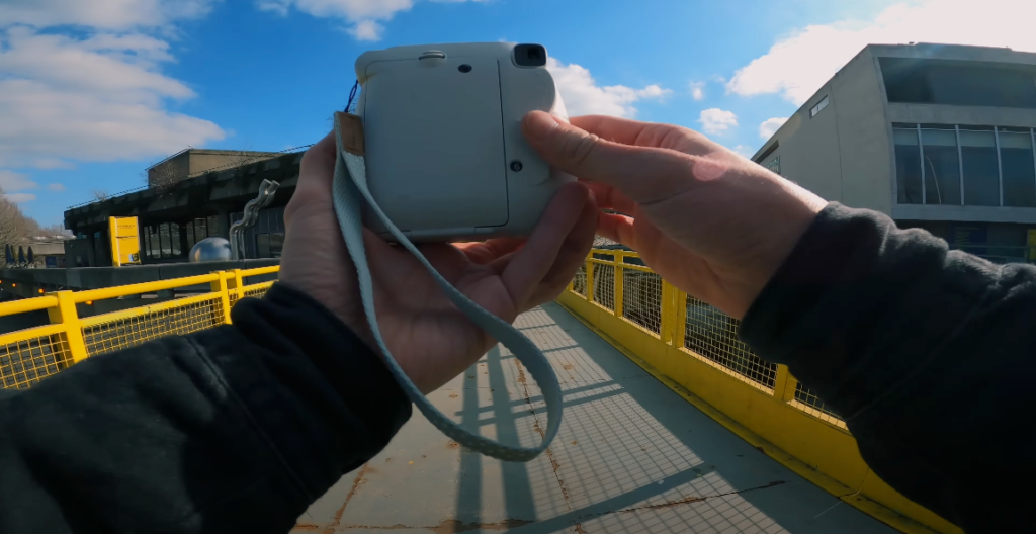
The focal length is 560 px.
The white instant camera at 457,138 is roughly 10.8 cm across.
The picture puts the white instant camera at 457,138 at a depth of 30.0 cm.
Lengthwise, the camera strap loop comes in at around 19.0 cm.
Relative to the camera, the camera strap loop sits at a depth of 27.2 cm.
